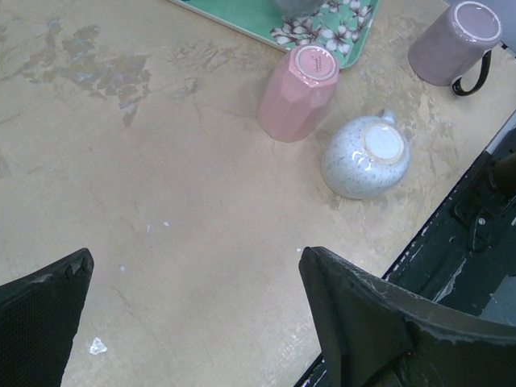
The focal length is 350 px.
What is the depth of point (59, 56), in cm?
47.0
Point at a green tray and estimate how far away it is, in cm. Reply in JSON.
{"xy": [336, 27], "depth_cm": 54.6}
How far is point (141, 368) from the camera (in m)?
0.364
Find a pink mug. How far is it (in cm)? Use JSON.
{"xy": [301, 88], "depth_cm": 38.1}
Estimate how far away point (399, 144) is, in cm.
39.0
